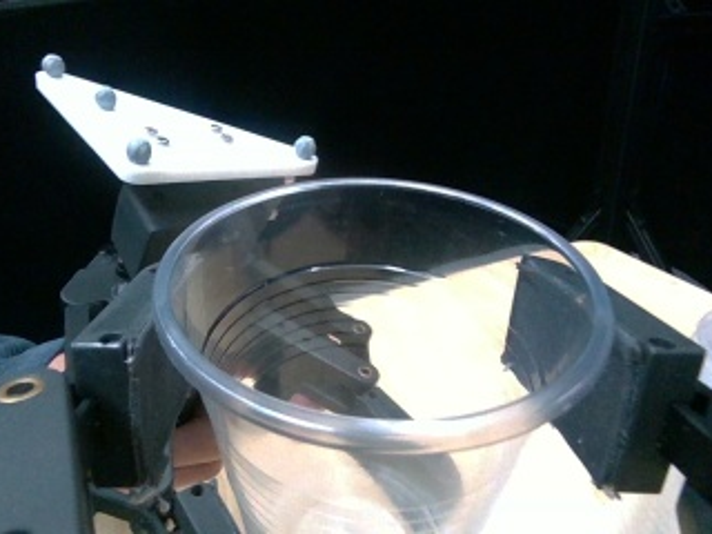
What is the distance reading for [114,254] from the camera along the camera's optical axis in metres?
0.167

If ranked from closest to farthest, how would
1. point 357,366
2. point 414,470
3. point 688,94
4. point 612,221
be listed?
point 414,470
point 357,366
point 688,94
point 612,221

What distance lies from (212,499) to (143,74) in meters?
0.860

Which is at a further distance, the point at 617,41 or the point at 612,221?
the point at 612,221

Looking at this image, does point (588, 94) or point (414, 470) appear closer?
point (414, 470)

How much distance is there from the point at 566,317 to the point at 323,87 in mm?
938

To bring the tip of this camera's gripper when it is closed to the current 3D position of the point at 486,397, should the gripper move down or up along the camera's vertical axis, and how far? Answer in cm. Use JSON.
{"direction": "down", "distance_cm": 2.3}

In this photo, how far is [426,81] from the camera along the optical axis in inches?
41.03

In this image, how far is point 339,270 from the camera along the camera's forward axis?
13.1 centimetres

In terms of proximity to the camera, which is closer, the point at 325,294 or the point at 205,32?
the point at 325,294

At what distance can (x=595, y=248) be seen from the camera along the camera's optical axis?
0.575 meters

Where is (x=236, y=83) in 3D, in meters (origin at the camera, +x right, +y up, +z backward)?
(-0.219, 0.338, -0.869)

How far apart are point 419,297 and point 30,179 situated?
0.891 meters

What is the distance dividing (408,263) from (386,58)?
0.951 meters

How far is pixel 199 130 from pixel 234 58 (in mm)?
774

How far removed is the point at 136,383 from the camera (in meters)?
0.067

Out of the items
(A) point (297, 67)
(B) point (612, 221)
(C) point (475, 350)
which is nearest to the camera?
(C) point (475, 350)

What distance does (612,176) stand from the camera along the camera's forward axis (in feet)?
4.417

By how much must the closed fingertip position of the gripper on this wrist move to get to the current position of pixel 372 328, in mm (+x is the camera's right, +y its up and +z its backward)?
(7, -11, -25)

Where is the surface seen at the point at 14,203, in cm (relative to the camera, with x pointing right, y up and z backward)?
(-59.7, 11.1, -78.7)

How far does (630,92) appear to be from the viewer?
124.6cm

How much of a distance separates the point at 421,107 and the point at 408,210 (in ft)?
3.297

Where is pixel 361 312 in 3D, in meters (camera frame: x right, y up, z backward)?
(0.001, -0.013, -0.137)

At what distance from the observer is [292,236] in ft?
0.380

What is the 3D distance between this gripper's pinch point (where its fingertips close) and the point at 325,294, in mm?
20

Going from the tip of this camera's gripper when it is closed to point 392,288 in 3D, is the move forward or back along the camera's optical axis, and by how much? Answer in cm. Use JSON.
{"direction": "forward", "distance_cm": 2.1}

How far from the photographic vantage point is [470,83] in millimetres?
1095
